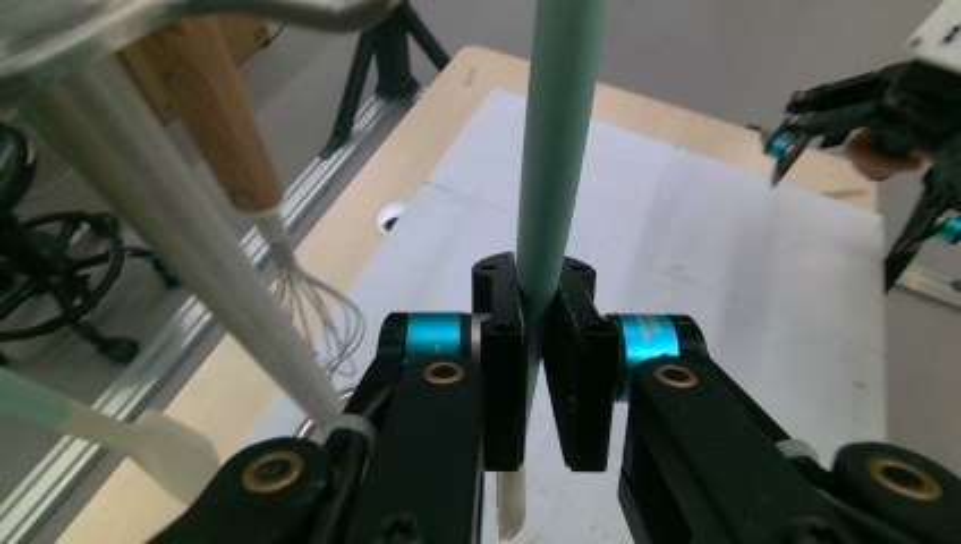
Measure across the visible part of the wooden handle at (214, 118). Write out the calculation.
Real size ≈ 2.0 cm
Endpoints: (192, 130), (249, 102)
Size in pixels = √((249 − 192)² + (130 − 102)²) = 64 px
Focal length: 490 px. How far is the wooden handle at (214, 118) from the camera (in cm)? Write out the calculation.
Depth = focal length × real size ÷ size in pixels = 490 × 2.0 ÷ 64 = 15.3 cm
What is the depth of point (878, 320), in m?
0.496
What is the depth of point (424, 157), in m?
0.615
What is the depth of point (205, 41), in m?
0.143
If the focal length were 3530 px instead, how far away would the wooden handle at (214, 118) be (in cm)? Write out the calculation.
Depth = focal length × real size ÷ size in pixels = 3530 × 2.0 ÷ 64 = 110.3 cm
